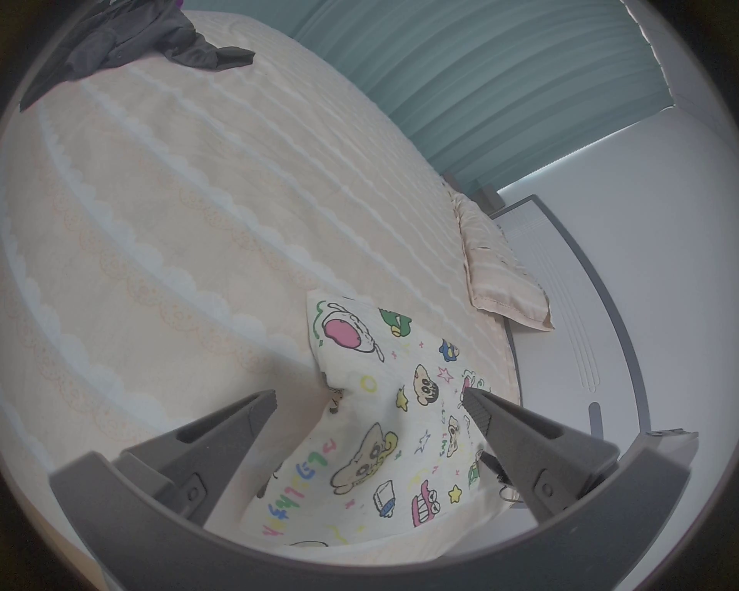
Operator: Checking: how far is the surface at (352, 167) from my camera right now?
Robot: 30.2 centimeters.
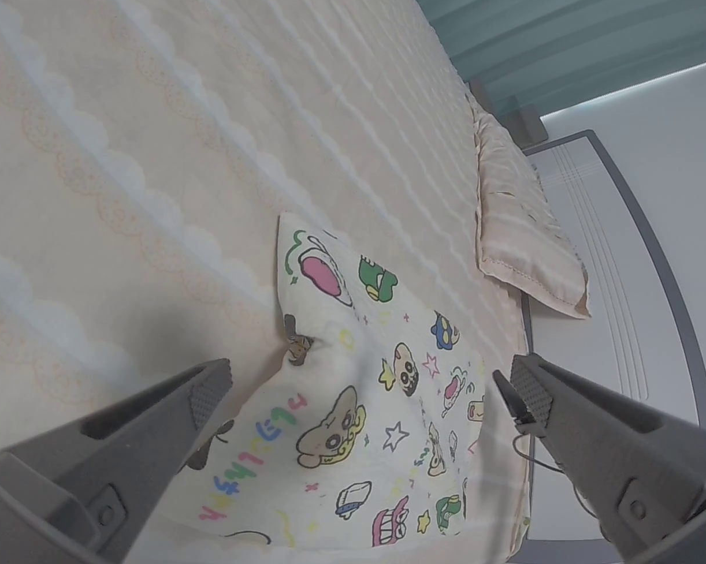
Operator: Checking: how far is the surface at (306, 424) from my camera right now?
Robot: 14.5 centimeters.
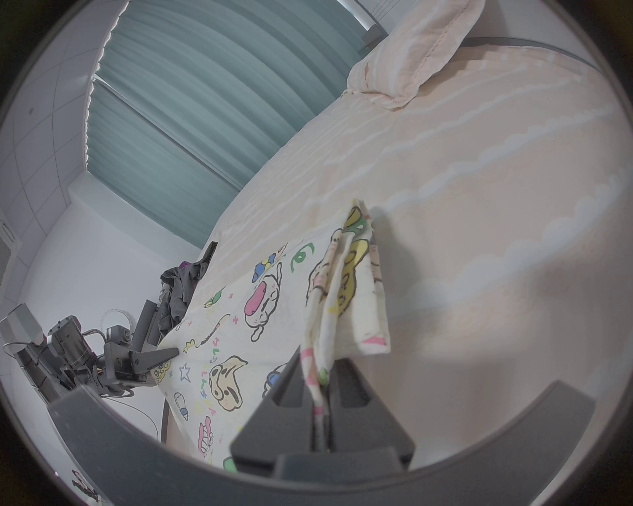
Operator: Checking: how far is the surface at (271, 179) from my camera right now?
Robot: 55.7 centimeters.
